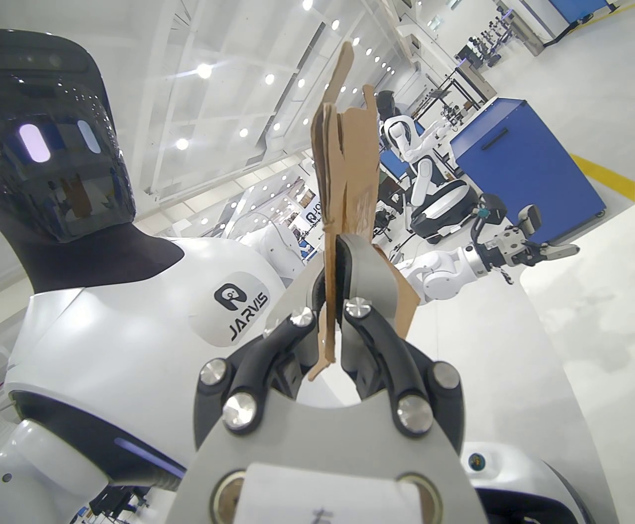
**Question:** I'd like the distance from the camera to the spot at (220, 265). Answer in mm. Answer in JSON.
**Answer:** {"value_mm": 286}

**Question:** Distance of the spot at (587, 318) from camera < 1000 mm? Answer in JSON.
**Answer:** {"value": true}

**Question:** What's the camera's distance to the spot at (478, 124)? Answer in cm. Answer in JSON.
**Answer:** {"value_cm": 145.4}

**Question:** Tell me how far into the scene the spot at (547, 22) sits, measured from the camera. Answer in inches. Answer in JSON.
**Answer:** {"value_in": 147.4}

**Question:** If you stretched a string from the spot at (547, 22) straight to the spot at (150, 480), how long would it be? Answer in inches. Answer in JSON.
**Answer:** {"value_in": 270.6}

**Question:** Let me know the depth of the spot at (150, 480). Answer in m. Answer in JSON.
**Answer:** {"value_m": 0.195}

